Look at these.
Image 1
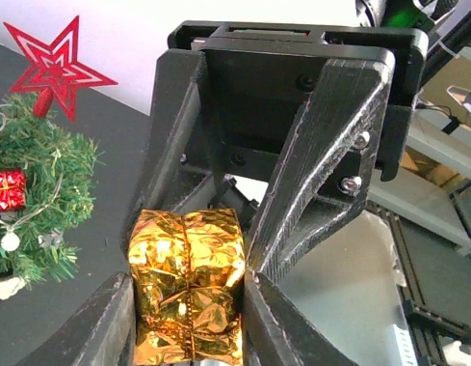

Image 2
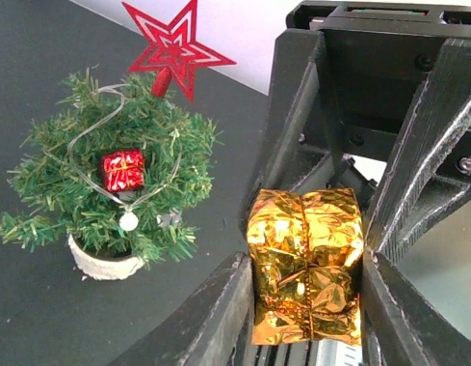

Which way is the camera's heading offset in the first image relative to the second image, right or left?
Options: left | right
right
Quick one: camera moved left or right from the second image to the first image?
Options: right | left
right
